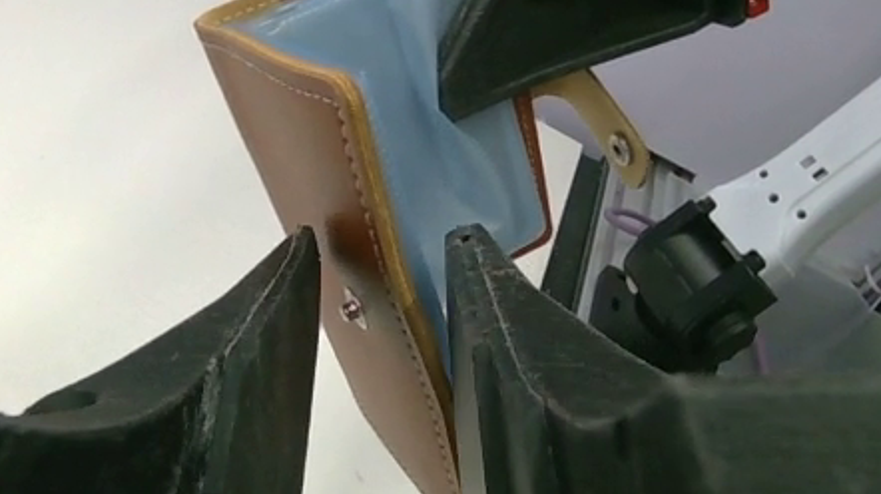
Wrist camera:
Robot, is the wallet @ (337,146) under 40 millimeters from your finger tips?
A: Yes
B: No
A

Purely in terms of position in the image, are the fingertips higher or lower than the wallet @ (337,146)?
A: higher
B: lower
B

